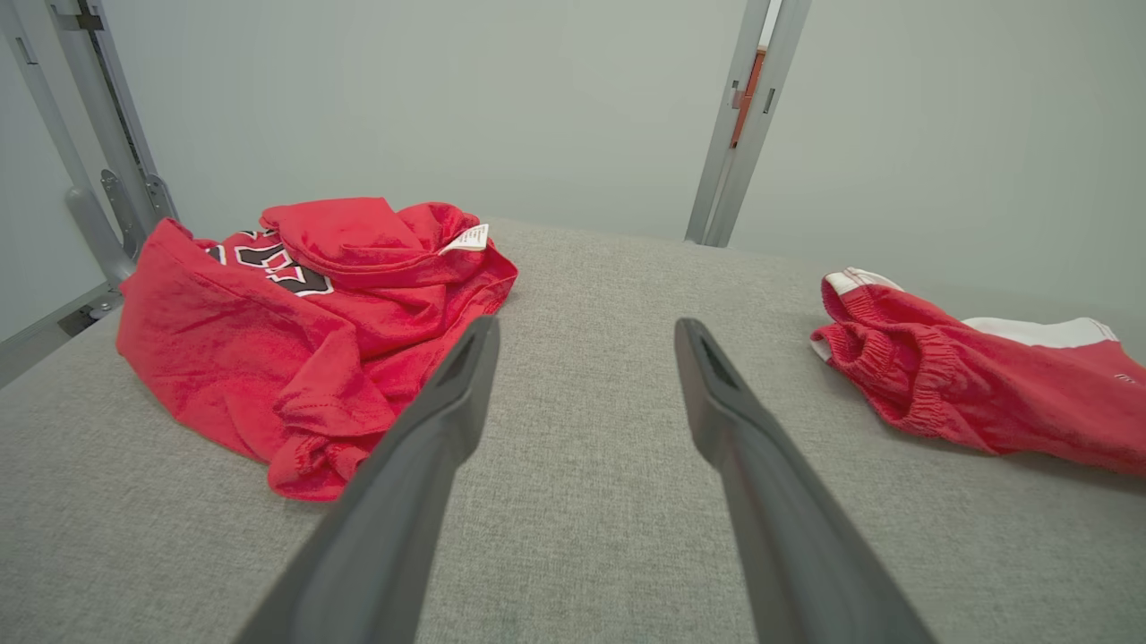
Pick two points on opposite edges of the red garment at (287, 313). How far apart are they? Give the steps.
Actual span: about 16.6 cm
Endpoints: (191, 427), (384, 201)
Span in pixels = sqrt((384 - 191)^2 + (427 - 201)^2) = 297 px
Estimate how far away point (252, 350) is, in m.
0.22
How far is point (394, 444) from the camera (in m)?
0.07
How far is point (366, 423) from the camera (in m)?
0.20
